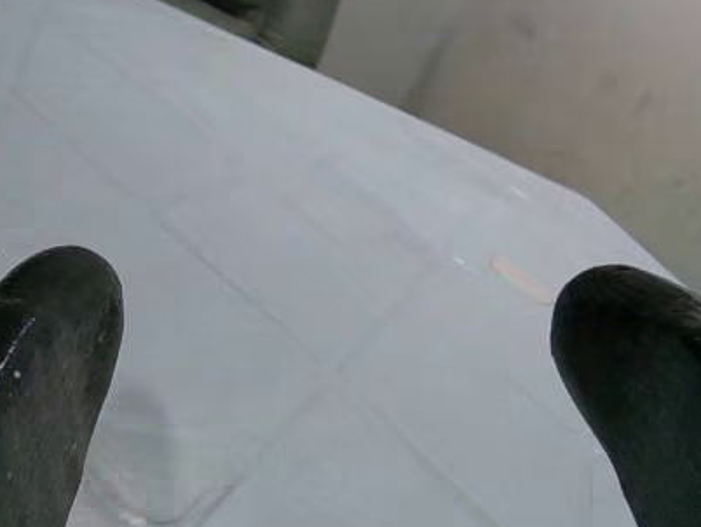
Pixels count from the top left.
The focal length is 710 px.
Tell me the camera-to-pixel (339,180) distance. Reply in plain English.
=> About 490 millimeters from the camera.
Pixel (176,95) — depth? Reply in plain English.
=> I'd estimate 468 millimeters.
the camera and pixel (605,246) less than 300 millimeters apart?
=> nope
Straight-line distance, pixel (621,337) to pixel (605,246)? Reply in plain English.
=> About 684 millimeters apart.
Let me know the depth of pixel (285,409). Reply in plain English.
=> Somewhere near 235 millimeters.
